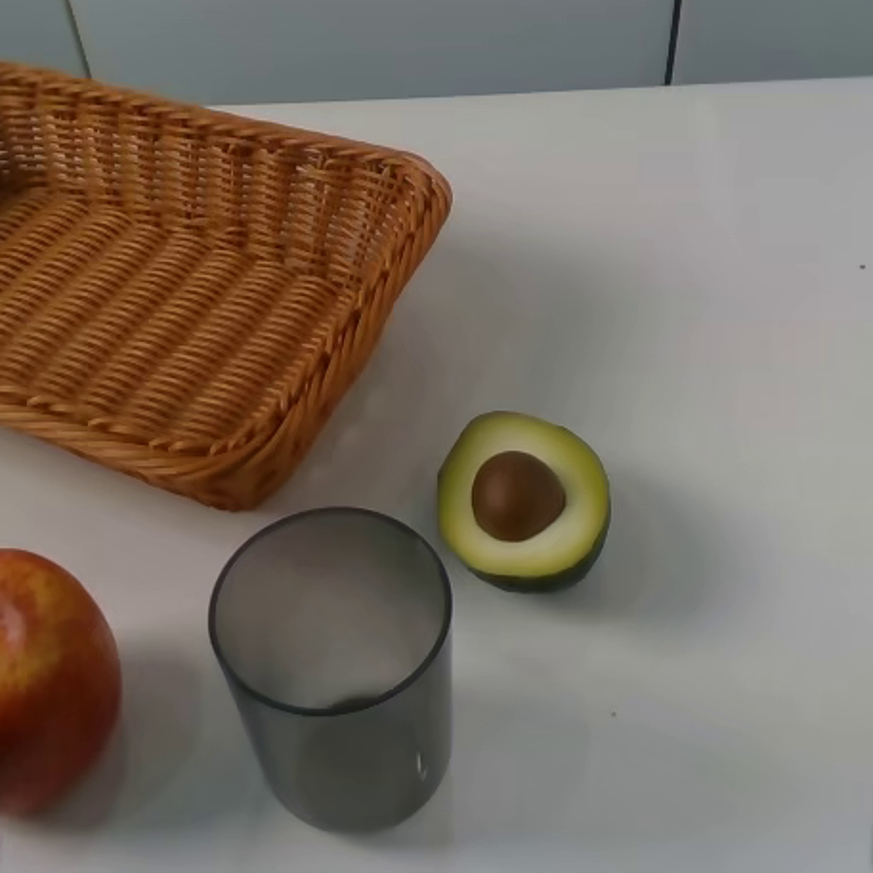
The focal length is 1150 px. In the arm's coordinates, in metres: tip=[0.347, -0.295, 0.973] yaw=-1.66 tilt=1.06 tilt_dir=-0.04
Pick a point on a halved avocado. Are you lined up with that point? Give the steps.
Halved avocado: pixel (526, 499)
Where the gripper would land if lowered vertically: below the image
Offset right in the image ≈ 0.024 m
Offset up in the image ≈ 0.184 m
Image right, in the arm's axes = (cos(yaw), sin(yaw)) = (cos(-1.66), sin(-1.66)) = (-0.089, -0.996)
Image up, in the arm's axes = (-sin(yaw), cos(yaw)) = (0.996, -0.089)
Move = offset right × image right + offset up × image up = 0.024 × (-0.089, -0.996) + 0.184 × (0.996, -0.089) = (0.181, -0.040) m
Target = tip + move = (0.347, -0.295) + (0.181, -0.040) = (0.528, -0.335) m
Length of the move = √(0.181² + (-0.040)²) = 0.185 m
Lined up (within 0.02 m)? 0.185 ≥ 0.02, so no
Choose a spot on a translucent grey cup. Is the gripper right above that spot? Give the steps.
Translucent grey cup: pixel (335, 658)
Where the gripper would land if lowered vertically: below the image
Offset right in the image ≈ -0.047 m
Offset up in the image ≈ 0.133 m
Image right, in the arm's axes = (cos(yaw), sin(yaw)) = (cos(-1.66), sin(-1.66)) = (-0.089, -0.996)
Image up, in the arm's axes = (-sin(yaw), cos(yaw)) = (0.996, -0.089)
Move = offset right × image right + offset up × image up = -0.047 × (-0.089, -0.996) + 0.133 × (0.996, -0.089) = (0.137, 0.035) m
Target = tip + move = (0.347, -0.295) + (0.137, 0.035) = (0.484, -0.260) m
Length of the move = √(0.137² + 0.035²) = 0.141 m
Lined up (within 0.02 m)? 0.141 ≥ 0.02, so no
